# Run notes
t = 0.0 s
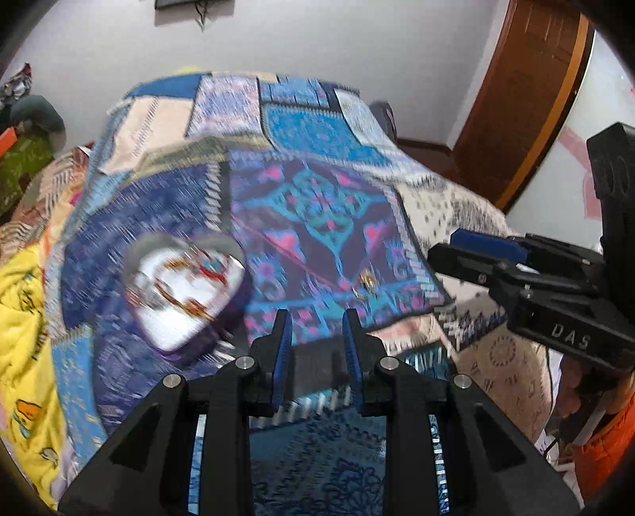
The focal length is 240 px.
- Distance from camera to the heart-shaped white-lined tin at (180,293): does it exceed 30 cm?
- No.
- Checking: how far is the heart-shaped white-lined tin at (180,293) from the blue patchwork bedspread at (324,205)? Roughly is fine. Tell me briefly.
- 16 cm or so.
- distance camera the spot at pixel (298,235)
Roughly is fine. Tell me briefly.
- About 22 cm from the camera.
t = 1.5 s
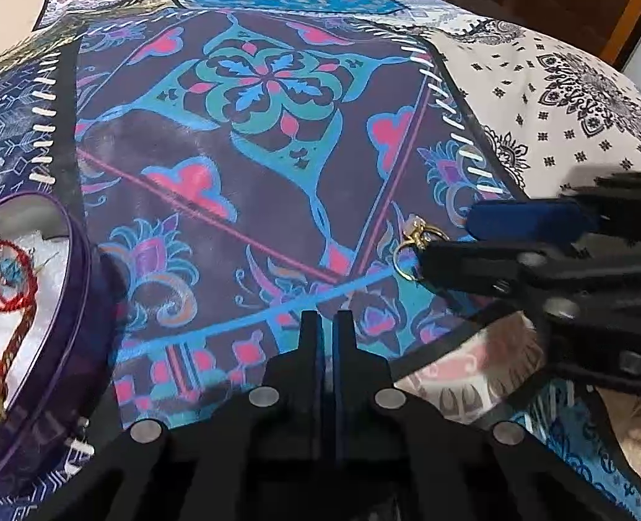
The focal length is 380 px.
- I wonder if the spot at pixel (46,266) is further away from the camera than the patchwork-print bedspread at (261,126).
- No.
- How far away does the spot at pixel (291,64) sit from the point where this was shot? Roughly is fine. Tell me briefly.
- Maybe 17 cm.
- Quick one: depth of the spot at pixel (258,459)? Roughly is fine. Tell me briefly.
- Looks like 7 cm.
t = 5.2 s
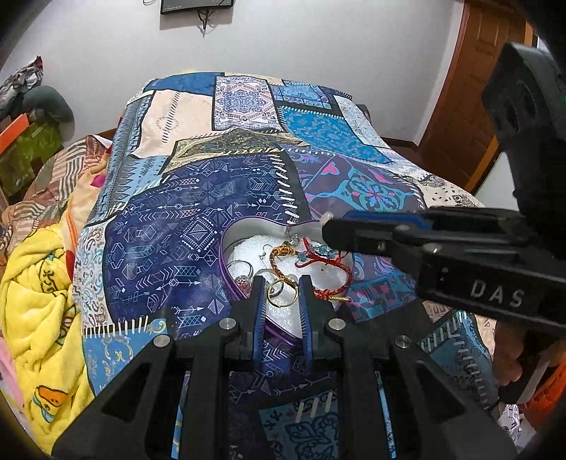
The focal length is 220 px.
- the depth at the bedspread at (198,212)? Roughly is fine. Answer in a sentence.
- The depth is 19 cm.
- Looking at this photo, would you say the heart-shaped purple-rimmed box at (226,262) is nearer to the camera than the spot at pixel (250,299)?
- No.
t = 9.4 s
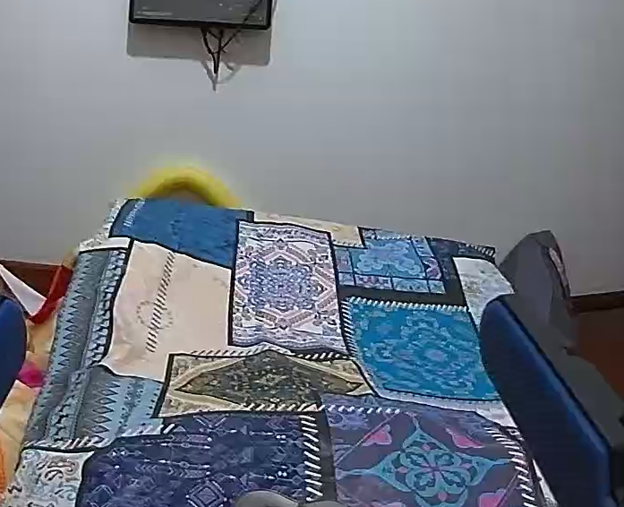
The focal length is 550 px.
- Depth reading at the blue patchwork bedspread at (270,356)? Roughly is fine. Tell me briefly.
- Close to 69 cm.
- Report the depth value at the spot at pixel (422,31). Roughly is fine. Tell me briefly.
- Around 154 cm.
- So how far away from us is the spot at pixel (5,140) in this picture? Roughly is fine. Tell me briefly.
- Roughly 148 cm from the viewpoint.
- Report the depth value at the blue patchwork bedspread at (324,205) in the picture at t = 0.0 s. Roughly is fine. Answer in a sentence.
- The blue patchwork bedspread at (324,205) in the picture at t = 0.0 s sits about 24 cm away.
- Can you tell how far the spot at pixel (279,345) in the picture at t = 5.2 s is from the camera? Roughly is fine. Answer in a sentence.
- That's 14 cm.
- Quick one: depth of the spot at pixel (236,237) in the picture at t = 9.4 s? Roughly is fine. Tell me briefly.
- Close to 95 cm.
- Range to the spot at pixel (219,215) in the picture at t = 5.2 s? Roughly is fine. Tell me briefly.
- 19 cm from the camera.
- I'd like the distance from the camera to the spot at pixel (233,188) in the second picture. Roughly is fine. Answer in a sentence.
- The spot at pixel (233,188) in the second picture sits about 14 cm away.
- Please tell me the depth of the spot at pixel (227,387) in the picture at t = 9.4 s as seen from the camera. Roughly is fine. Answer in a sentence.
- It's 59 cm away.
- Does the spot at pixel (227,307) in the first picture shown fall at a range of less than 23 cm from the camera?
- Yes.
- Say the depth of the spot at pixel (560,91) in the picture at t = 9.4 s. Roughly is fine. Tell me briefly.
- Roughly 168 cm from the viewpoint.
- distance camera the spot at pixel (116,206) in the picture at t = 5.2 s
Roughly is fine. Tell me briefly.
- Roughly 21 cm.
